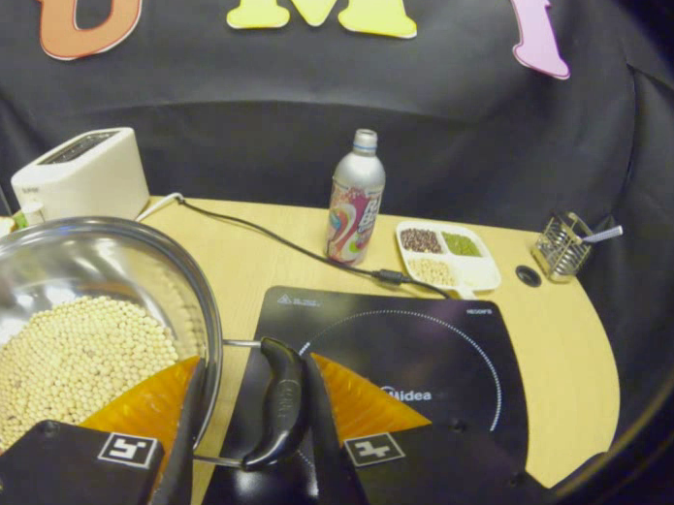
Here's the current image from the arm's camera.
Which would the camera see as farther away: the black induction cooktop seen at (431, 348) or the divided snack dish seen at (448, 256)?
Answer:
the divided snack dish
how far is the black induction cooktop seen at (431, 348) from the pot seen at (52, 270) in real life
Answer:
360 mm
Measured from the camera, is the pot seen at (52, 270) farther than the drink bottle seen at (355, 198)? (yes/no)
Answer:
no
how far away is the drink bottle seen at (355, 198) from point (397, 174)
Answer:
309 mm
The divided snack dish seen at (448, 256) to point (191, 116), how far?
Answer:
556 mm
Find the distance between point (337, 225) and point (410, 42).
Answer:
446 mm
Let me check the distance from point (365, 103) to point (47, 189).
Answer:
557 mm
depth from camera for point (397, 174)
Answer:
646 mm
